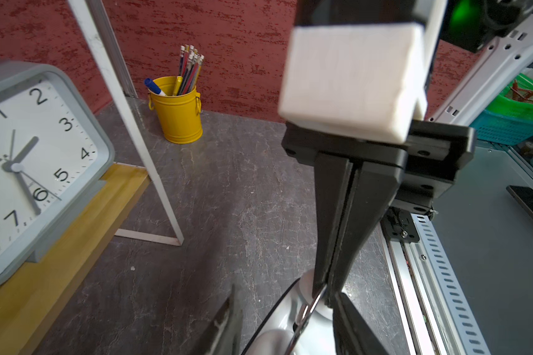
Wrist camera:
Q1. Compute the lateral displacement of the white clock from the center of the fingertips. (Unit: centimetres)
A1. For the white clock: 20.4 cm left.

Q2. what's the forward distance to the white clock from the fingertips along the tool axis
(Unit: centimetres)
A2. 11.4 cm forward.

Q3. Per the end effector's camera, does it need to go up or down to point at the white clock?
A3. I'd say up.

